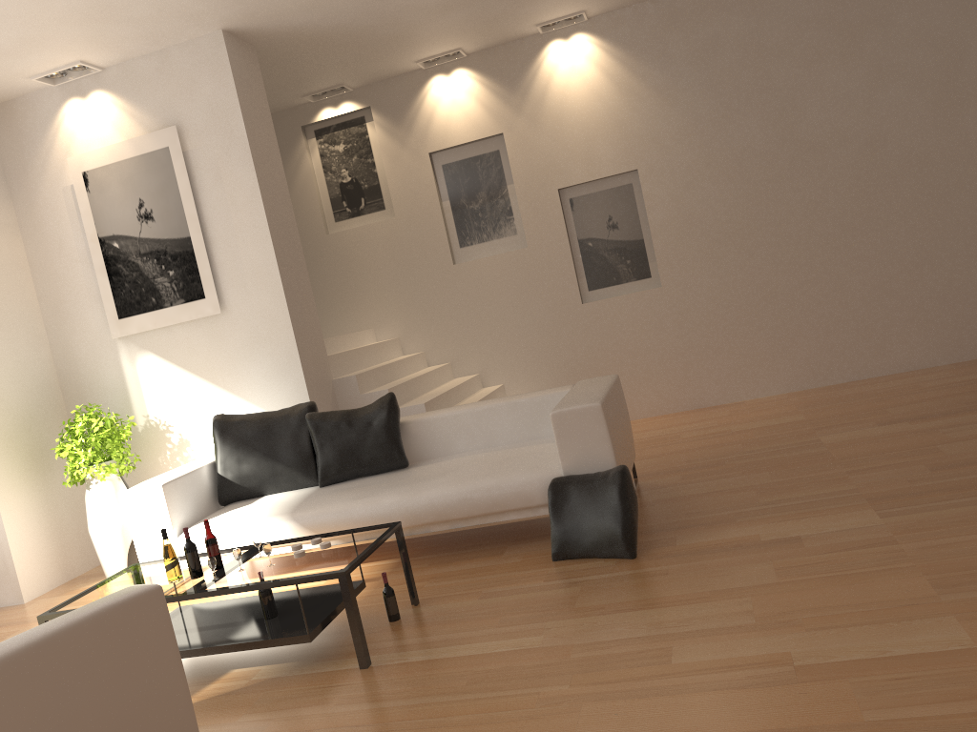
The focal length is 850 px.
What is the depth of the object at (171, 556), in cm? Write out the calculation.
Endpoints: (163, 528), (176, 582)
Real size: about 25.8 cm
Apparent size = sqrt((176 - 163)^2 + (582 - 528)^2) = 56 px
Depth = focal length * real size / apparent size = 850 * 25.8 / 56 = 391.6 cm
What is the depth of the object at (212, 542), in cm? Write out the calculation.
Endpoints: (205, 519), (218, 571)
Real size: about 25.5 cm
Apparent size = sqrt((218 - 205)^2 + (571 - 519)^2) = 54 px
Depth = focal length * real size / apparent size = 850 * 25.5 / 54 = 401.4 cm
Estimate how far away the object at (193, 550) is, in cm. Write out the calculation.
Endpoints: (185, 527), (197, 578)
Real size: about 24.8 cm
Apparent size = sqrt((197 - 185)^2 + (578 - 527)^2) = 52 px
Depth = focal length * real size / apparent size = 850 * 24.8 / 52 = 405.4 cm
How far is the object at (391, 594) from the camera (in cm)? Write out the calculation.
Endpoints: (383, 572), (395, 621)
Real size: about 24.3 cm
Apparent size = sqrt((395 - 383)^2 + (621 - 572)^2) = 50 px
Depth = focal length * real size / apparent size = 850 * 24.3 / 50 = 413.1 cm
